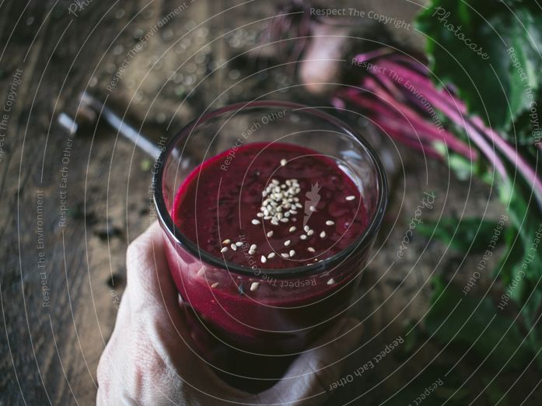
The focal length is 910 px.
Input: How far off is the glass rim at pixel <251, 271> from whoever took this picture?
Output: approximately 31.0 centimeters
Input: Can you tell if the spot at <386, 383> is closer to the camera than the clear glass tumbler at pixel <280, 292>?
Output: no
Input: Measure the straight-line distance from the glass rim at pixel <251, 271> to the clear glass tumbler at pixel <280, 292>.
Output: approximately 1.7 centimeters
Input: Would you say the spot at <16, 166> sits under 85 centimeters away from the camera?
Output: yes
